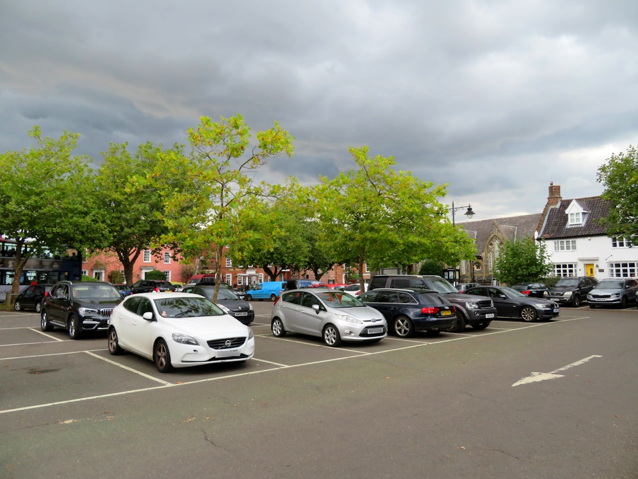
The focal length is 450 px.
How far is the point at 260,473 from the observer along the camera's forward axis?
4.09 meters

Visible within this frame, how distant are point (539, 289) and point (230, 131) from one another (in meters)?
23.3

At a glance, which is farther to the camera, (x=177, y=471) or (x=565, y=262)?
(x=565, y=262)

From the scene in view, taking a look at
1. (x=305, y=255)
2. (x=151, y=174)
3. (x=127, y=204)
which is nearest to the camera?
(x=151, y=174)

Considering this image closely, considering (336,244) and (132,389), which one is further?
(336,244)

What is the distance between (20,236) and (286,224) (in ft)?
80.7

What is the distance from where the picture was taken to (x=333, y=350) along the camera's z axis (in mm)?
11375

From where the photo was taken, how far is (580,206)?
4328 centimetres

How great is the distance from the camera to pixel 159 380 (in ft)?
26.3

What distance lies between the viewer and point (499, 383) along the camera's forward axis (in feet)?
24.9

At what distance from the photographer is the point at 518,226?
6184 cm

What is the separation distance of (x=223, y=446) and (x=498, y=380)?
5134mm

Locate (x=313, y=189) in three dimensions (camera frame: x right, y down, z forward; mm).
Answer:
(-175, -1637, 15039)

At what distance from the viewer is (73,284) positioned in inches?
556

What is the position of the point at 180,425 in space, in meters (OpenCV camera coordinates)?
(-1.66, 2.24, 5.47)

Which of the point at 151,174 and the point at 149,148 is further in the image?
the point at 149,148

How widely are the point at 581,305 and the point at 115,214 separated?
105 feet

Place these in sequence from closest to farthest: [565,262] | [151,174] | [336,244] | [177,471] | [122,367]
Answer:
[177,471], [122,367], [151,174], [336,244], [565,262]

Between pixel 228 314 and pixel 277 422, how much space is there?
186 inches

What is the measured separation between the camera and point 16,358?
10461 mm

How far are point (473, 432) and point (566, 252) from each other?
43.5 metres

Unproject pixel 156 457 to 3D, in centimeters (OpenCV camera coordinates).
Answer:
(-160, 214, 448)

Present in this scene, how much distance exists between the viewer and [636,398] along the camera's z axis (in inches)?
262
